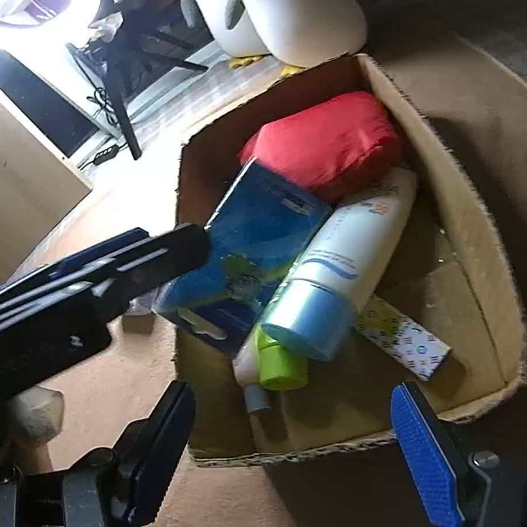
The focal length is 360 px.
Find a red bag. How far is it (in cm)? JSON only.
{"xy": [336, 147], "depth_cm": 20.9}
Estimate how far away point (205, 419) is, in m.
0.185
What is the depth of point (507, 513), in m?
0.053
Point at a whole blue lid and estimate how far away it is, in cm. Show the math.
Position in the image: (310, 319)
Opposite edges: (278, 300), (343, 339)
Apparent size = √((343 − 278)² + (339 − 300)²) = 76 px
Real size ≈ 3.9 cm
Depth = focal length × real size / apparent size = 360 × 3.9 / 76 = 18.5 cm
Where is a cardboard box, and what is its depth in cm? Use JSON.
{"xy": [449, 275], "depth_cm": 19.7}
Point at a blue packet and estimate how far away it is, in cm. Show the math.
Position in the image: (265, 220)
Opposite edges: (191, 333), (290, 182)
Apparent size = √((290 − 191)² + (333 − 182)²) = 181 px
Real size ≈ 10.8 cm
Depth = focal length × real size / apparent size = 360 × 10.8 / 181 = 21.5 cm
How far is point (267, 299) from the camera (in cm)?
21.3
